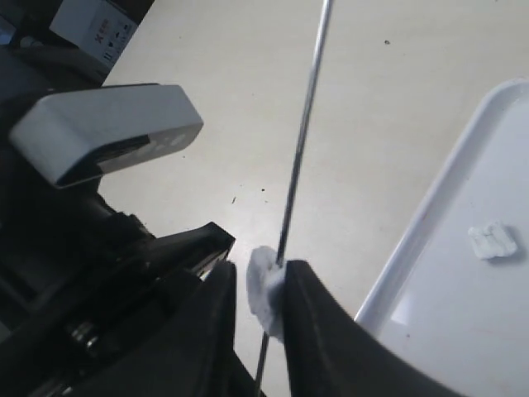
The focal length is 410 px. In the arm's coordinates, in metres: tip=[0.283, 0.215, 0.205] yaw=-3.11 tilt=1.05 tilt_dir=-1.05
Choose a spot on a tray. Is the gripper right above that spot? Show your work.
Tray: at (464, 314)
Where the gripper would land: (467, 360)
Error right in the picture: about 0.004 m
Error up in the picture: about 0.029 m
Picture right, in the arm's axes = (cos(yaw), sin(yaw)) = (cos(-3.11), sin(-3.11)) = (-1.000, -0.032)
Picture up, in the arm's axes = (-sin(yaw), cos(yaw)) = (0.032, -1.000)
Move = error right * picture right + error up * picture up = 0.004 * (-1.000, -0.032) + 0.029 * (0.032, -1.000) = (-0.003, -0.029) m
Goal = tip + move = (0.283, 0.215) + (-0.003, -0.029) = (0.280, 0.186) m
Distance to move = sqrt((-0.003)^2 + (-0.029)^2) = 0.029 m
Lined up (within 0.02 m)? 0.029 >= 0.02, so no
